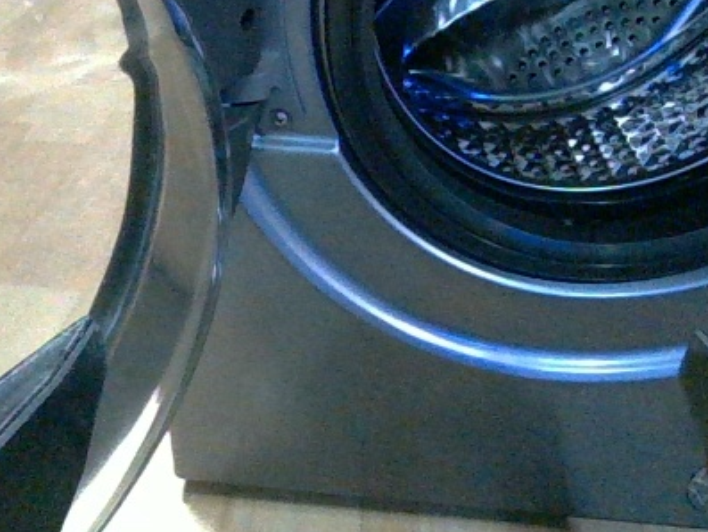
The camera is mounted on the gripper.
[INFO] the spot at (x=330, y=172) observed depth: 444mm
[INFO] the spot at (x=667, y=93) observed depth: 743mm
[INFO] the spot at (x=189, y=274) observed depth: 279mm
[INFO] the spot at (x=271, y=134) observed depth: 427mm
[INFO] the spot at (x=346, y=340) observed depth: 528mm
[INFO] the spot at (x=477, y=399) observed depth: 559mm
